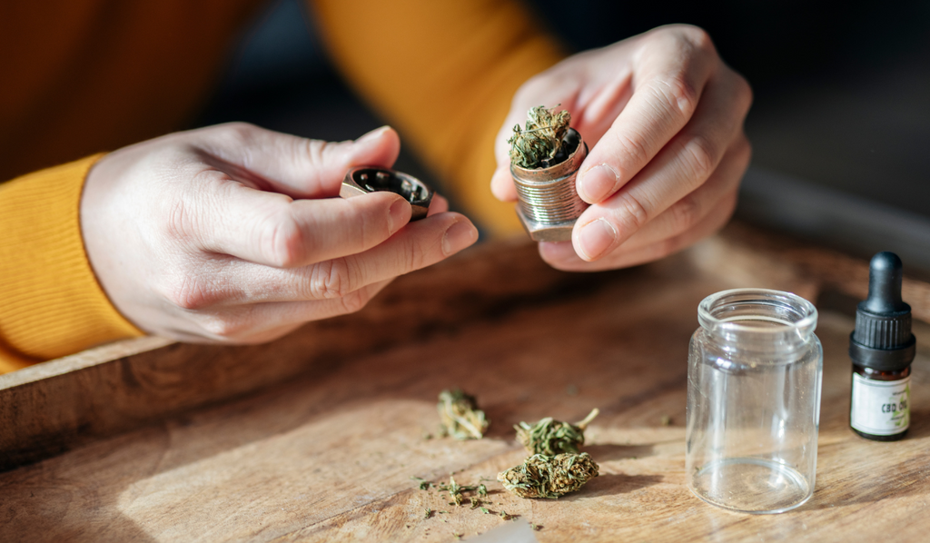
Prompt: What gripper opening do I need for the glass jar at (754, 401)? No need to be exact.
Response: approximately 5 centimetres

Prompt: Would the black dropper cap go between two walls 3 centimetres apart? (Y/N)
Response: Y

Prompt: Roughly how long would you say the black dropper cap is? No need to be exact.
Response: approximately 4 centimetres

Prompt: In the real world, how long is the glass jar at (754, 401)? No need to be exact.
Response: approximately 8 centimetres

